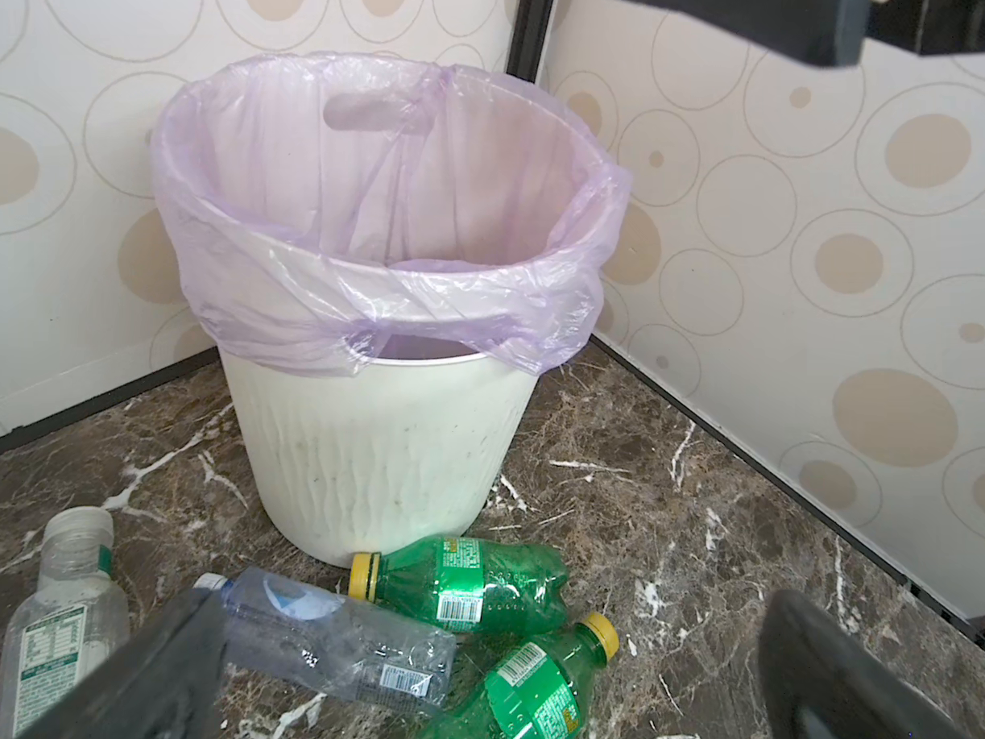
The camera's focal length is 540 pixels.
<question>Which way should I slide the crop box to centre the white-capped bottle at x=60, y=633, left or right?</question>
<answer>left</answer>
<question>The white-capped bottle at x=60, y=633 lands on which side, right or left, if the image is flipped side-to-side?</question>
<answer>right</answer>
